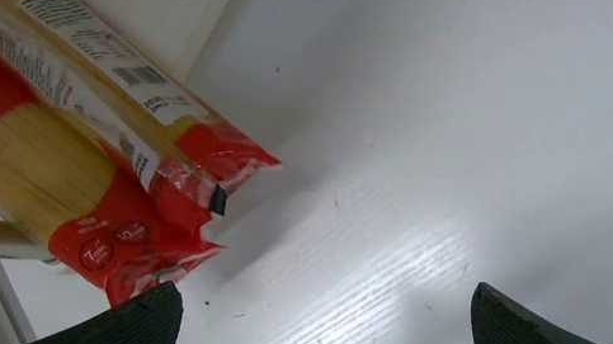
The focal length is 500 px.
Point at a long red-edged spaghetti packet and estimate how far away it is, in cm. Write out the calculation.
Position in the image: (3, 144)
Edges: (16, 224), (85, 139)
Size in the image = sqrt((85 - 16)**2 + (224 - 139)**2) = 109 px
Actual size ~ 7.1 cm
Distance from the camera = focal length * actual size / size in the image = 500 * 7.1 / 109 = 32.6 cm
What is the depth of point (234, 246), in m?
0.394
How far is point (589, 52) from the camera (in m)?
0.341
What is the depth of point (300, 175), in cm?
38.5
